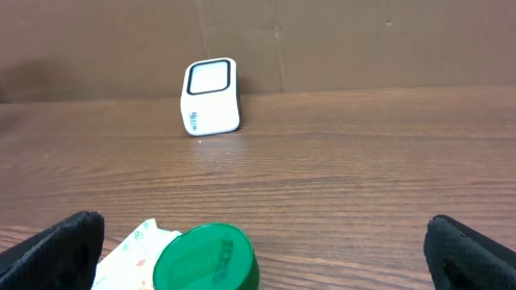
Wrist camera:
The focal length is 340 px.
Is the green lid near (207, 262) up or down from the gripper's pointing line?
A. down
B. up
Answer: A
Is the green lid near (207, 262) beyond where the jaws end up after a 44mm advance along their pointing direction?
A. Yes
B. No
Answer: A
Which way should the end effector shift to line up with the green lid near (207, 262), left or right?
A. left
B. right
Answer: A
